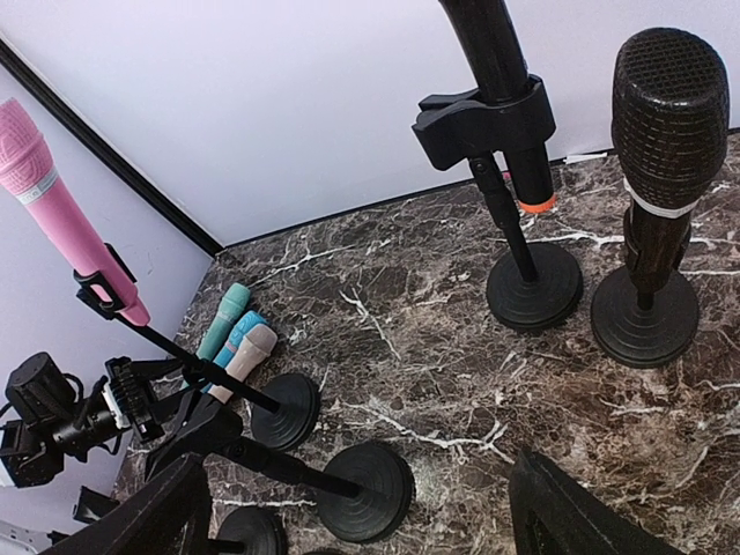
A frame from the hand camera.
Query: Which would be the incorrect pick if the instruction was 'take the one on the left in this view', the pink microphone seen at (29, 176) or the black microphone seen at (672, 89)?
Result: the black microphone
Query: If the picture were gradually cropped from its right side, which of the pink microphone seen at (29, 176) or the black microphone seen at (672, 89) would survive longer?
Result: the pink microphone
